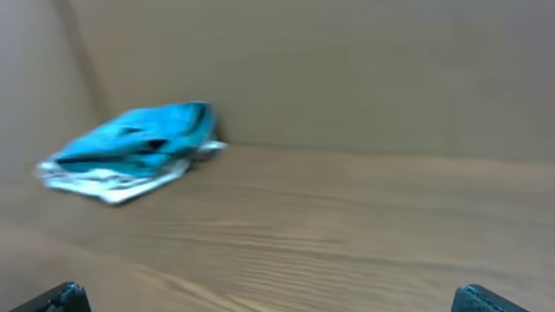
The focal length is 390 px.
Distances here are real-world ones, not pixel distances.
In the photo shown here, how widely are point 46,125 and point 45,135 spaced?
2.4cm

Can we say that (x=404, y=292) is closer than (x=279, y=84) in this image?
Yes

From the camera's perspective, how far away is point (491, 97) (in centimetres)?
53.8

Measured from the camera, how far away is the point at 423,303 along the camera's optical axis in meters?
0.343

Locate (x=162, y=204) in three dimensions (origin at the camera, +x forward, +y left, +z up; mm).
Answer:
(609, 181, -77)

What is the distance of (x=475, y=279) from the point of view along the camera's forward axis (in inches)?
14.17

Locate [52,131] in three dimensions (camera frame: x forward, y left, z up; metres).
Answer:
(0.969, 0.570, 0.062)

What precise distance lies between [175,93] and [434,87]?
1.756 ft

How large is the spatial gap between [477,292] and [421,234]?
14.59 inches

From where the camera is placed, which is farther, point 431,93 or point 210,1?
point 210,1

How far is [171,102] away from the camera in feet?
2.886

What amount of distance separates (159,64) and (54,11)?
0.348 metres

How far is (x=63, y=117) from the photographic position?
3.243 feet

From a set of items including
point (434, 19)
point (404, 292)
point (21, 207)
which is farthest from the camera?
point (21, 207)

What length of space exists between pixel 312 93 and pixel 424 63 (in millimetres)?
190

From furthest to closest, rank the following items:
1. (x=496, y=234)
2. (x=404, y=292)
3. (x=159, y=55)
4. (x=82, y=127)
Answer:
1. (x=82, y=127)
2. (x=159, y=55)
3. (x=496, y=234)
4. (x=404, y=292)

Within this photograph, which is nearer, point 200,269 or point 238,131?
point 200,269

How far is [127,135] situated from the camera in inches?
29.08

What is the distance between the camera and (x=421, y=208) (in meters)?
0.483

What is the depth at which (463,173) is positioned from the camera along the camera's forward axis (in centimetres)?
54.7

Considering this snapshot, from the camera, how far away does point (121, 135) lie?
74.2cm

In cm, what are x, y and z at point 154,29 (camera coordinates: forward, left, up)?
(80.8, 25.7, 26.4)

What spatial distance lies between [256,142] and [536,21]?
1.626 feet
